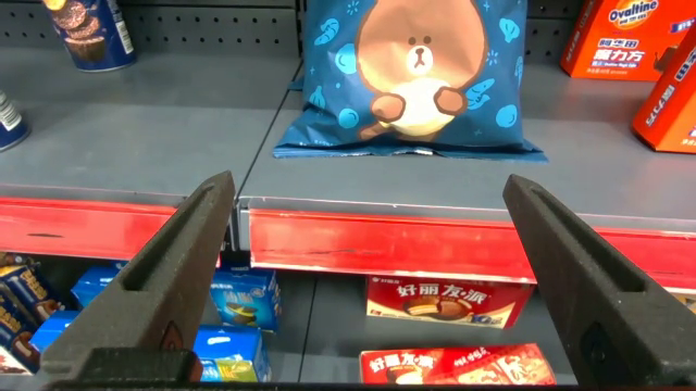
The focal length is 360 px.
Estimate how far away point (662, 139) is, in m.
0.279
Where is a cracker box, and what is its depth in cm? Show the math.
Position in the image: (476, 303)
Opposite edges: (367, 295), (524, 307)
Size in the image = sqrt((524 - 367)**2 + (307 - 295)**2) = 157 px
True size ~ 24.7 cm
Depth = focal length * true size / size in the image = 360 * 24.7 / 157 = 56.6 cm
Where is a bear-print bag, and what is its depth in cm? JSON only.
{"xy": [414, 64], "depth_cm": 23.7}
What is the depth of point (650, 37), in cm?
39.0
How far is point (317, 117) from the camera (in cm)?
27.1
